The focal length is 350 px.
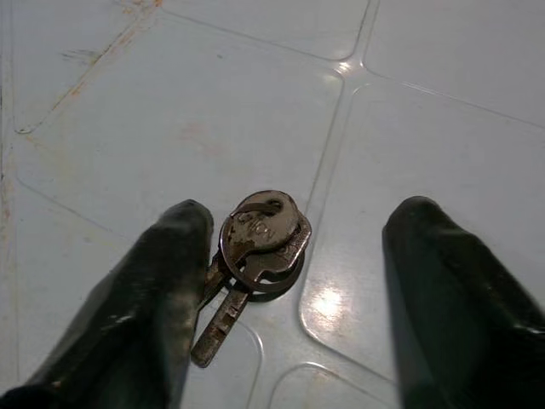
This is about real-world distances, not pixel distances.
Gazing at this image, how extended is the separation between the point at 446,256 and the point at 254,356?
52mm

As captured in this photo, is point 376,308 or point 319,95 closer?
point 376,308

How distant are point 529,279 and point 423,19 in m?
0.13

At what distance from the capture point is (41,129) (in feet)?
0.43

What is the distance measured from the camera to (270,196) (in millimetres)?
109

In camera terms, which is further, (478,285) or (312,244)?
(312,244)

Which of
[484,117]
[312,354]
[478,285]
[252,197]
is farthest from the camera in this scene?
[484,117]

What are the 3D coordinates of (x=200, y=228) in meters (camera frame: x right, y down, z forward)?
(-0.019, 0.008, 0.094)

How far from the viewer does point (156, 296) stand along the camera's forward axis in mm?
65

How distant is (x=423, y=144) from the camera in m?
0.12

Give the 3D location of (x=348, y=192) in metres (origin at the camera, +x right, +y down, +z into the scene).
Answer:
(0.026, -0.002, 0.113)

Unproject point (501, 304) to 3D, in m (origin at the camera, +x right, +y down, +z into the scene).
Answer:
(0.041, 0.019, 0.060)

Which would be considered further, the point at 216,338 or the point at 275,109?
the point at 275,109

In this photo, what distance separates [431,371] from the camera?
8.4cm

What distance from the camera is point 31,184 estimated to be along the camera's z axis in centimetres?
11.6

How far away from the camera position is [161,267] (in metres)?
0.07

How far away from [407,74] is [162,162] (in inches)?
4.25

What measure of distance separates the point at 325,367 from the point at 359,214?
0.153ft

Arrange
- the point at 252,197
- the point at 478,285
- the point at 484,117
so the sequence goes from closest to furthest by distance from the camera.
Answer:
the point at 478,285, the point at 252,197, the point at 484,117

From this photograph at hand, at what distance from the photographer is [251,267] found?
0.10 m

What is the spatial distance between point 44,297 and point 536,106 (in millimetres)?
185

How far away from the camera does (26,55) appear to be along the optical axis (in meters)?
0.15
